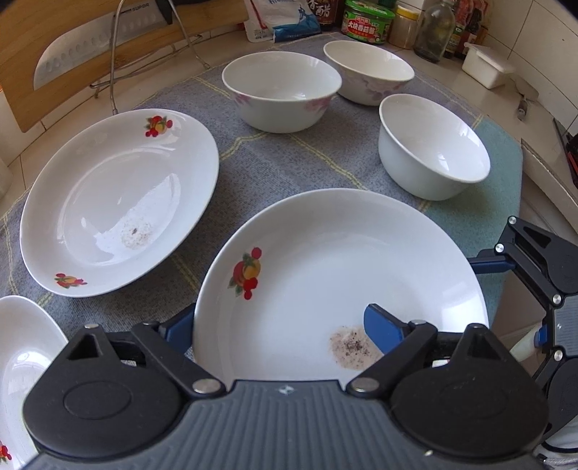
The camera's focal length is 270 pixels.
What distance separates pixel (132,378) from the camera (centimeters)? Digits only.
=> 5.6
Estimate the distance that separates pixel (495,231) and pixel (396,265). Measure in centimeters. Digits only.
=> 14.6
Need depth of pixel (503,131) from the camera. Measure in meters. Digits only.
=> 0.312
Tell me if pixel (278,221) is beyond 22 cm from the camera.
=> Nope.
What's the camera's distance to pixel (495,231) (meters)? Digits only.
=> 0.211
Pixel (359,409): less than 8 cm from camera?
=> Yep.
